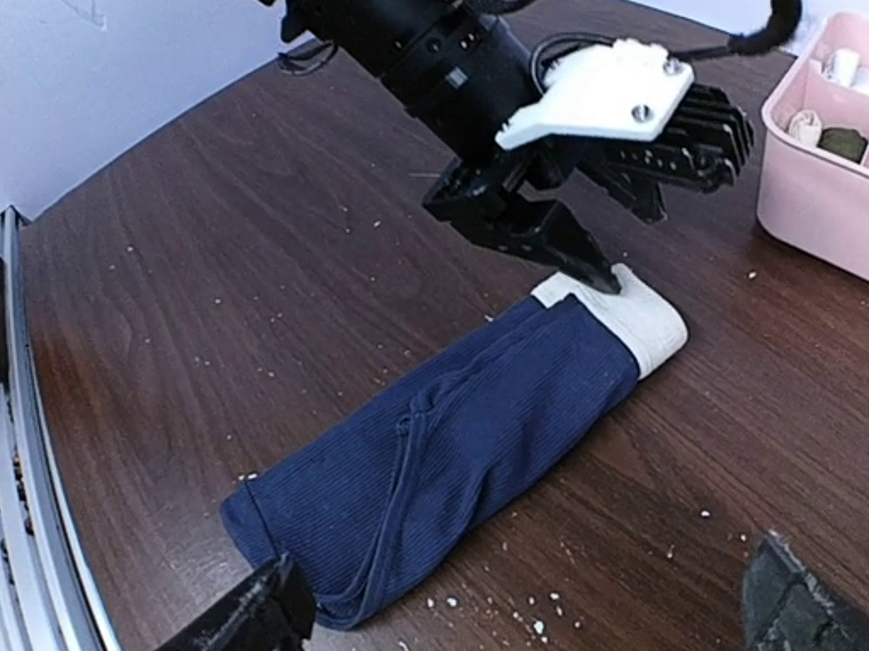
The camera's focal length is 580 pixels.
How far must I push the gripper forward so the fingertips line up with the navy cloth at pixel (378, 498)?
Approximately 13.4 cm

